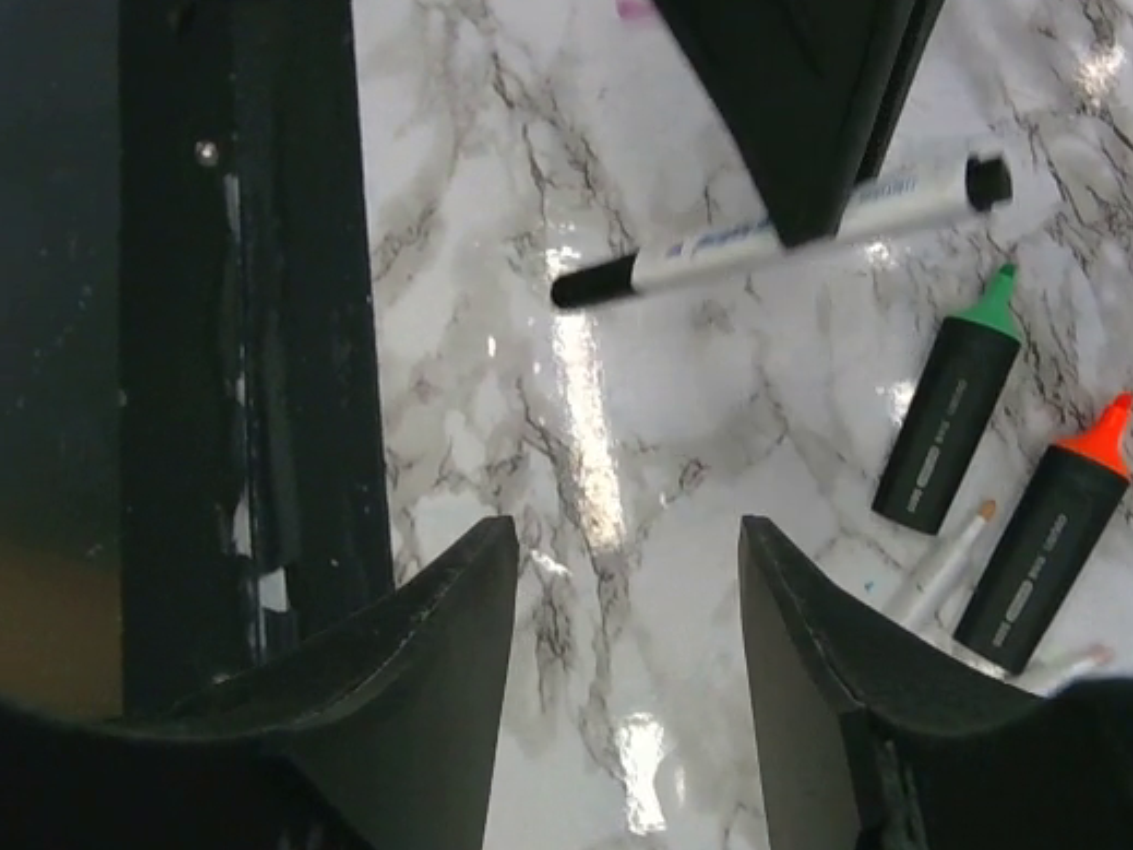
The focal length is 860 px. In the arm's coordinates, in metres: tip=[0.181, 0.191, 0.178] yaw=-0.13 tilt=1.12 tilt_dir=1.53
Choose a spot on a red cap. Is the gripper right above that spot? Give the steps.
Red cap: pixel (1099, 444)
Where the gripper would land: (735, 590)
Gap right in the image ≈ 0.123 m
Gap up in the image ≈ 0.042 m
Image right, in the arm's axes = (cos(yaw), sin(yaw)) = (cos(-0.13), sin(-0.13)) = (0.992, -0.130)
Image up, in the arm's axes = (-sin(yaw), cos(yaw)) = (0.130, 0.992)
Move = gap right * image right + gap up * image up = 0.123 * (0.992, -0.130) + 0.042 * (0.130, 0.992) = (0.127, 0.026) m
New position = tip + move = (0.181, 0.191) + (0.127, 0.026) = (0.308, 0.217) m
Length of the move = sqrt(0.127^2 + 0.026^2) = 0.130 m
Lined up (within 0.02 m)? 0.130 >= 0.02, so no
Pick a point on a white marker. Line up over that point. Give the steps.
White marker: pixel (913, 197)
Where the gripper would land: (735, 590)
Gap right in the image ≈ 0.056 m
Gap up in the image ≈ 0.069 m
Image right, in the arm's axes = (cos(yaw), sin(yaw)) = (cos(-0.13), sin(-0.13)) = (0.992, -0.130)
Image up, in the arm's axes = (-sin(yaw), cos(yaw)) = (0.130, 0.992)
Move = gap right * image right + gap up * image up = 0.056 * (0.992, -0.130) + 0.069 * (0.130, 0.992) = (0.065, 0.061) m
New position = tip + move = (0.181, 0.191) + (0.065, 0.061) = (0.246, 0.252) m
Length of the move = sqrt(0.065^2 + 0.061^2) = 0.089 m
Already lined up (within 0.02 m)? 0.089 >= 0.02, so no
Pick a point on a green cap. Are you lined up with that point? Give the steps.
Green cap: pixel (992, 313)
Where the gripper would land: (735, 590)
Gap right in the image ≈ 0.094 m
Gap up in the image ≈ 0.089 m
Image right, in the arm's axes = (cos(yaw), sin(yaw)) = (cos(-0.13), sin(-0.13)) = (0.992, -0.130)
Image up, in the arm's axes = (-sin(yaw), cos(yaw)) = (0.130, 0.992)
Move = gap right * image right + gap up * image up = 0.094 * (0.992, -0.130) + 0.089 * (0.130, 0.992) = (0.105, 0.076) m
New position = tip + move = (0.181, 0.191) + (0.105, 0.076) = (0.286, 0.267) m
Length of the move = sqrt(0.105^2 + 0.076^2) = 0.130 m
Lined up (within 0.02 m)? 0.130 >= 0.02, so no
